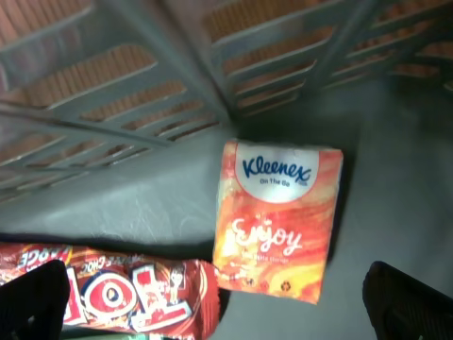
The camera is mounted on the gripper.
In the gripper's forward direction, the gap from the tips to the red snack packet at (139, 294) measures 2 inches.
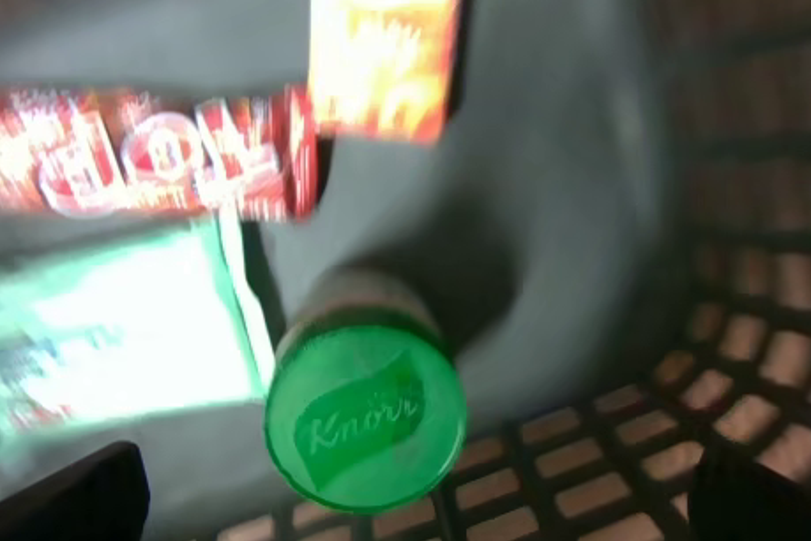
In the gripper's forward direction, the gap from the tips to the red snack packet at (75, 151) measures 6 inches.
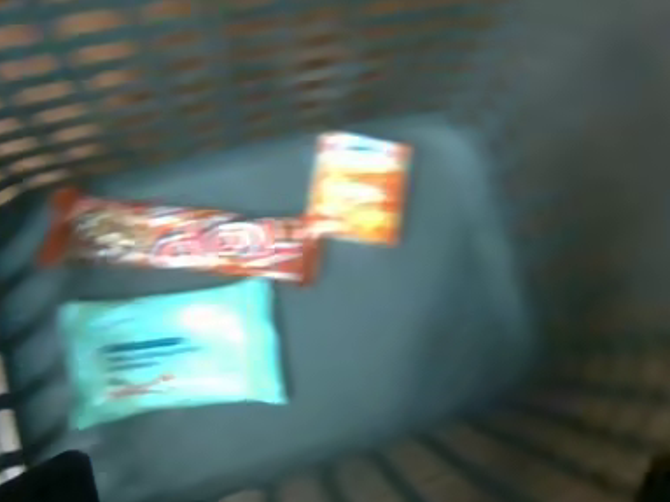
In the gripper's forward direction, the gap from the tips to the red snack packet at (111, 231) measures 12 inches.
